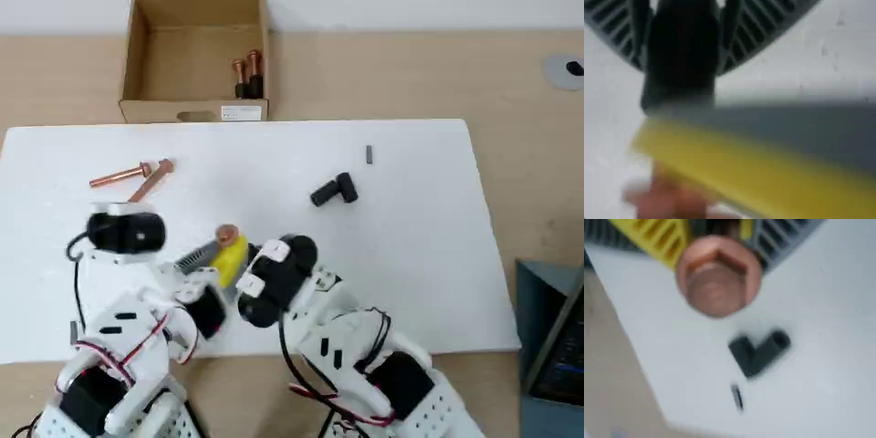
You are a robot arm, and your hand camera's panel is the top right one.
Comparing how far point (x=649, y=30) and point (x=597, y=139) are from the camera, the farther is point (x=597, y=139).
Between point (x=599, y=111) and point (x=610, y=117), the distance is 2.1 centimeters.
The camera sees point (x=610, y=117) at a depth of 28.4 centimeters.
